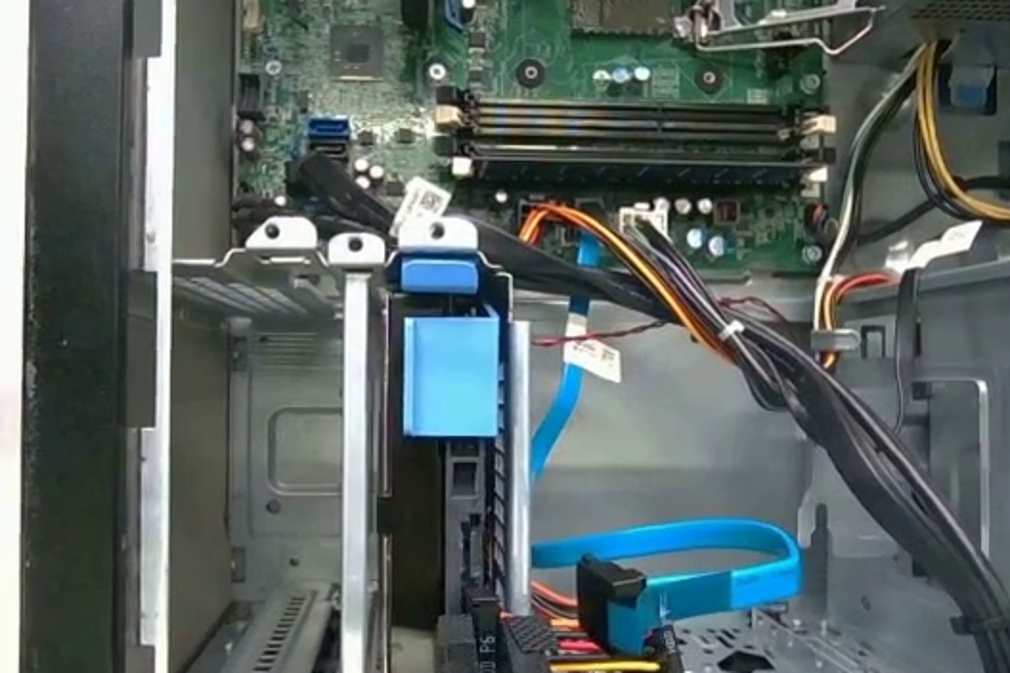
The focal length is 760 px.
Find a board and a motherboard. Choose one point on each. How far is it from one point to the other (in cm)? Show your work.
Board: pixel (328, 52), depth ≈ 30.7 cm
Motherboard: pixel (486, 44), depth ≈ 31.0 cm
Gap in the image plane ≈ 6.5 cm
Depth gap = 31.0 − 30.7 = 0.3 cm
Distance = √(gap in the image plane² + depth gap²) = √(6.5² + 0.3²) = 6.5 cm
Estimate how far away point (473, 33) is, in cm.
30.9
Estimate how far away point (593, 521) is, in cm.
32.8
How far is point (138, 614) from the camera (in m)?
0.153
